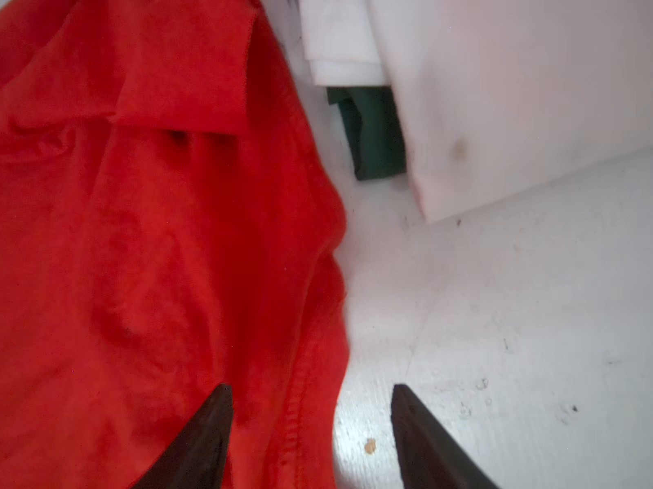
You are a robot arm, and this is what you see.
[request] How far away does the surface at (448,99) sit from the point where this was shot?
[reply] about 0.11 meters
[request] Need depth of the surface at (576,162) from the camera.
[reply] about 0.11 meters
[request] Looking at this photo, what's the depth of the surface at (336,58)?
[reply] about 0.11 meters
[request] Estimate the distance between the camera and the surface at (443,136).
[reply] about 0.11 meters
